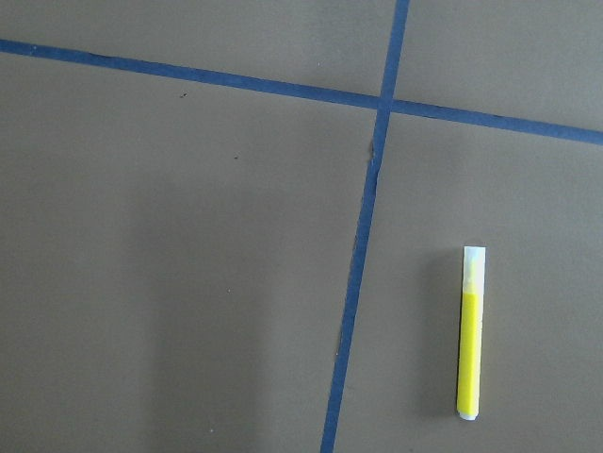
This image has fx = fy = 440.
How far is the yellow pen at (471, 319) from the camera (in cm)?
34.3
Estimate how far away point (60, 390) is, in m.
0.353
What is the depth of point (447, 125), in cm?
34.4
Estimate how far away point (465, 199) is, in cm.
34.4
